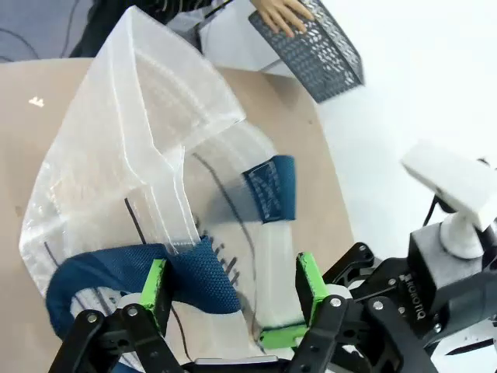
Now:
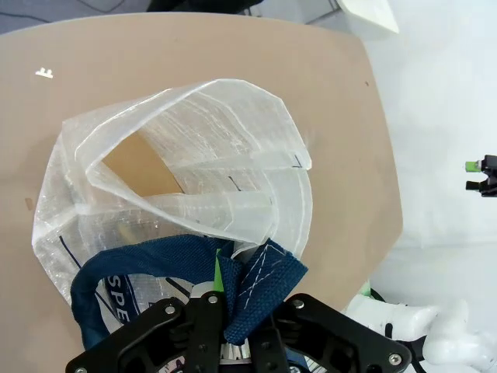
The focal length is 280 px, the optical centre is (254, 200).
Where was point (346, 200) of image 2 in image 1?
[296, 224]
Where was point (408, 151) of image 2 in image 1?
[357, 184]
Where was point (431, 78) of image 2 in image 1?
[374, 114]
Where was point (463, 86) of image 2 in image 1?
[404, 118]
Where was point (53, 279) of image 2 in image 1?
[36, 280]
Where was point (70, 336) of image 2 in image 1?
[49, 338]
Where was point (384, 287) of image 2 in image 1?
hidden
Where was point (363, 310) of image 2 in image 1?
hidden
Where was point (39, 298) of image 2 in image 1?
[22, 298]
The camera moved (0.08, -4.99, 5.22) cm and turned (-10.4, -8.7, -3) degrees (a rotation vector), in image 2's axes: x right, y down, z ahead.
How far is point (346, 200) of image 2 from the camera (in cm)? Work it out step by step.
Same point in image 1: (296, 224)
Lens distortion: small
Corrected for the turn = (296, 224) rotated by (10.4, 8.7, 3) degrees = (341, 176)
Shift in y = 176 - 200 = -24 px
Pixels from centre = 176 - 200 = -24 px
Depth = (focal length · move down - pixels from centre · move ahead) / shift = (280 · (-4.99) - (-24) · 5.22) / (-24) = (-1397.2 - (-125.28)) / (-24) = -1271.92 / (-24) = 53.0 cm
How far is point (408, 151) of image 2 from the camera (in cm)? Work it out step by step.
Same point in image 1: (357, 184)
Lens distortion: too large to triangulate
Depth ≈ 114.0 cm
